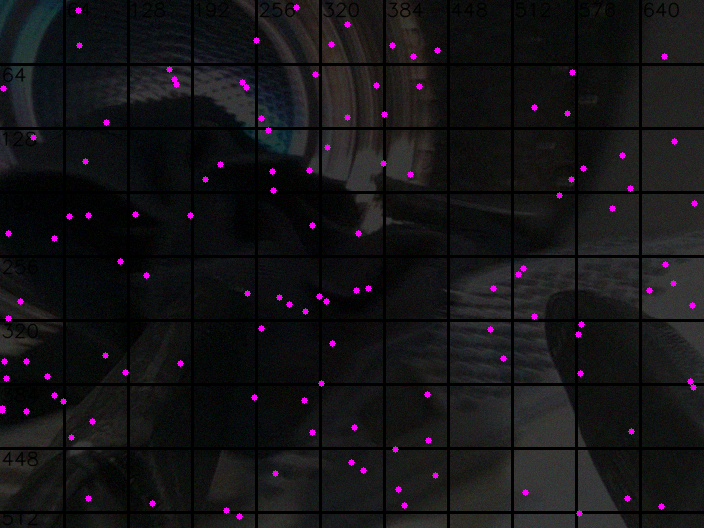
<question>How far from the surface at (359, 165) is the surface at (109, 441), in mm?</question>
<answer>~610 mm.</answer>
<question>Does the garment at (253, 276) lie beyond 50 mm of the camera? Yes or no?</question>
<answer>Yes.</answer>
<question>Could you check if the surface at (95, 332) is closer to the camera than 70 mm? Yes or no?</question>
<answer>No.</answer>
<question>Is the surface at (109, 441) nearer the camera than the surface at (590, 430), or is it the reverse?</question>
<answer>The surface at (109, 441).</answer>
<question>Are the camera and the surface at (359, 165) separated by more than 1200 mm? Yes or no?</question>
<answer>No.</answer>
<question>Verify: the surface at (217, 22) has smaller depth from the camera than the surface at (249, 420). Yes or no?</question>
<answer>No.</answer>
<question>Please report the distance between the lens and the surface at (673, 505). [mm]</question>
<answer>~64 mm.</answer>
